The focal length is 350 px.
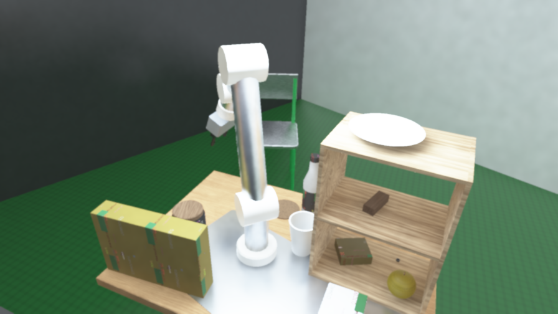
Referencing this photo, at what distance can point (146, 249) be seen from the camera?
84.1cm

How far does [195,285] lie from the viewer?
84.8 cm

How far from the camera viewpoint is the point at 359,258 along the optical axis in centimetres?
94.9

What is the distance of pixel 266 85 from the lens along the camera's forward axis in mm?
2630

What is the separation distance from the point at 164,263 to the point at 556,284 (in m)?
2.27

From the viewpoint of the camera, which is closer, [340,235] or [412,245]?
[412,245]

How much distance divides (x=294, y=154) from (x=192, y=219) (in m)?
1.62

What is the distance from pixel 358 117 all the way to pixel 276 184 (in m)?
2.05

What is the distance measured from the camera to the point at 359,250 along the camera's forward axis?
972 millimetres

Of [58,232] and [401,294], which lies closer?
[401,294]

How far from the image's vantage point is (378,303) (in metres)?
0.86

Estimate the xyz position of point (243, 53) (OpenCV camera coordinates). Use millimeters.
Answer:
(-79, -228, 768)

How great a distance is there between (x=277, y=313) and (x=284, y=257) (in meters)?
0.18

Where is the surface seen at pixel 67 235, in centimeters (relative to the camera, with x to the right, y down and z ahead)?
(-138.0, 51.0, 226.9)

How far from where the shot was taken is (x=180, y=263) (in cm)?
82.6

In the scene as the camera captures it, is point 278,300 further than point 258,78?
Yes

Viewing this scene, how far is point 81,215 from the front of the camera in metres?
2.44
